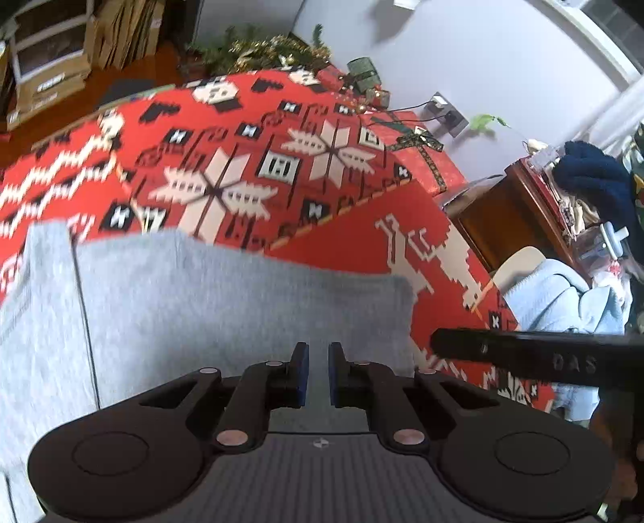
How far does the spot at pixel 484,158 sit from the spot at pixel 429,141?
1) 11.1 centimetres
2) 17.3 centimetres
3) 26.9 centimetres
3
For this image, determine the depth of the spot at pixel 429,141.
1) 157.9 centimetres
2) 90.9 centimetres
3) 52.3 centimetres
2
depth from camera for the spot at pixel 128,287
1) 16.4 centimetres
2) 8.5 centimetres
1
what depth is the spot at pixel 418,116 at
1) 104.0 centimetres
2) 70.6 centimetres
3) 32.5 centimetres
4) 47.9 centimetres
1
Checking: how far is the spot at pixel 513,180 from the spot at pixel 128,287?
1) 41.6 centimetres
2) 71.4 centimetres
2
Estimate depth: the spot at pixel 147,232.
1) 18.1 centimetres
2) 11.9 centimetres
1
